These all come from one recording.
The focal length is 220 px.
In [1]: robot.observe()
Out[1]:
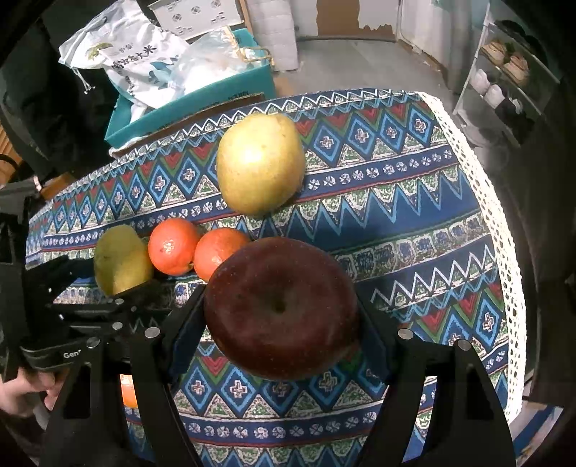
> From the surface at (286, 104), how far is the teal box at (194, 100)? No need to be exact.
It comes to 209 millimetres.
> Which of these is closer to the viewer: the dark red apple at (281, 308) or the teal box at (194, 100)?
That's the dark red apple.
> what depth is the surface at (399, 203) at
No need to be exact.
Approximately 171 millimetres.
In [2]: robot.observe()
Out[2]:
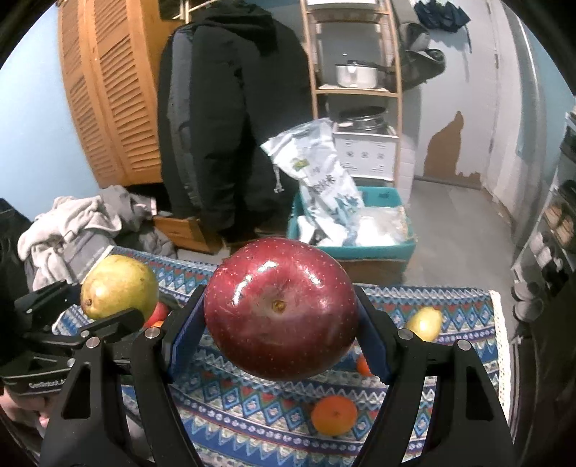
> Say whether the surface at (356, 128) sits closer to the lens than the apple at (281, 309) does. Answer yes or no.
no
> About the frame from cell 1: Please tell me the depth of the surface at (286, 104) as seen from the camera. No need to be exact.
Around 209 millimetres.
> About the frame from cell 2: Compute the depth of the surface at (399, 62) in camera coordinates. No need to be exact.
464 millimetres.
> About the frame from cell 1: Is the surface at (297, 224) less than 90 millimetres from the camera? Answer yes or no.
no
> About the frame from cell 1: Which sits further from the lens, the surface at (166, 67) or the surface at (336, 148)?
It's the surface at (166, 67).
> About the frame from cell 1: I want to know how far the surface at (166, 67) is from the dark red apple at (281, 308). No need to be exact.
Roughly 505 millimetres in a straight line.
